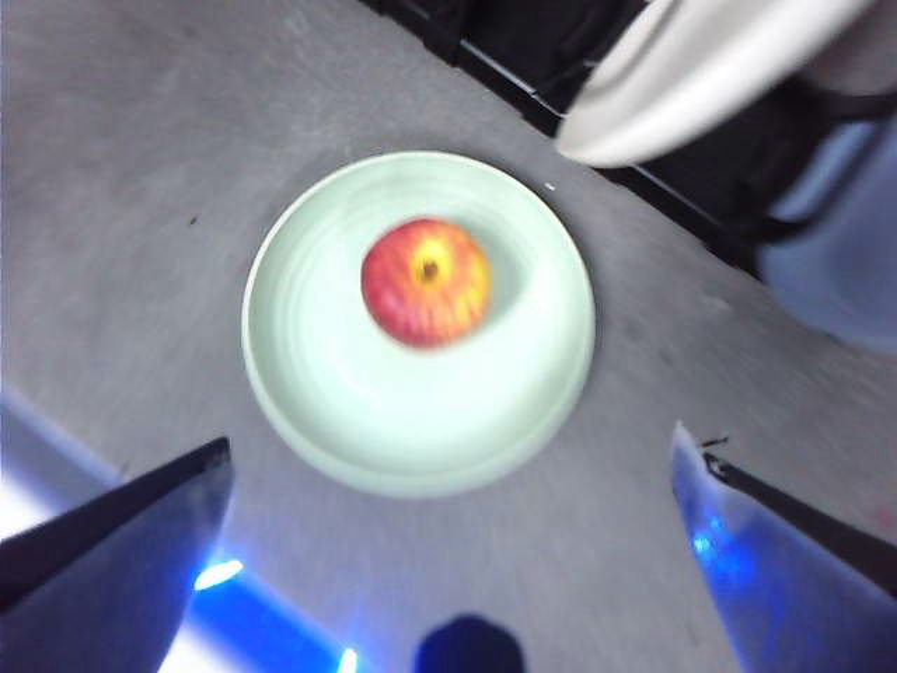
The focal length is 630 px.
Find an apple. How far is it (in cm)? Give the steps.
Location: (425, 272)
Endpoints: (398, 226), (455, 340)
Span in the image = √((455 − 398)² + (340 − 226)²) = 127 px
True span ≈ 6.6 cm
Distance from the camera = focal length × true span ÷ span in the image = 630 × 6.6 ÷ 127 = 32.7 cm
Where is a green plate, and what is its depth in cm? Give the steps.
Location: (397, 419)
Endpoints: (243, 323), (594, 323)
Span in the image = 594 − 243 = 351 px
True span ≈ 20.0 cm
Distance from the camera = focal length × true span ÷ span in the image = 630 × 20.0 ÷ 351 = 35.9 cm
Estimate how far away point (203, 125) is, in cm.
39.8
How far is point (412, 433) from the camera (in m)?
0.37
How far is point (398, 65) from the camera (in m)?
0.40
